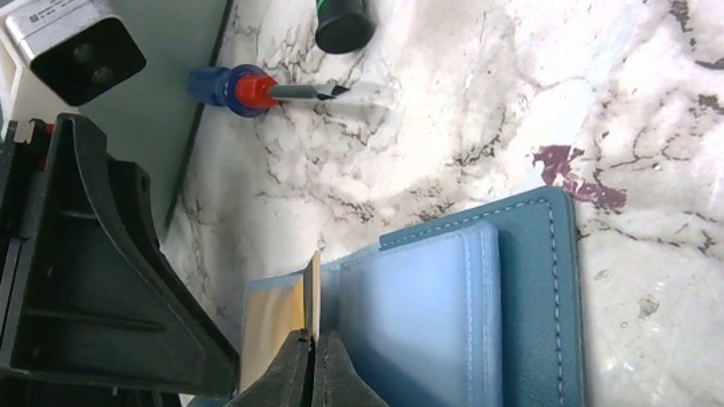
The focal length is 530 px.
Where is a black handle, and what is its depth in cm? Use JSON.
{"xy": [345, 28], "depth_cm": 17.8}
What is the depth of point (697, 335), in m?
0.087
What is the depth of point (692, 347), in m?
0.087
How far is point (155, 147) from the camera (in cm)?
34.8
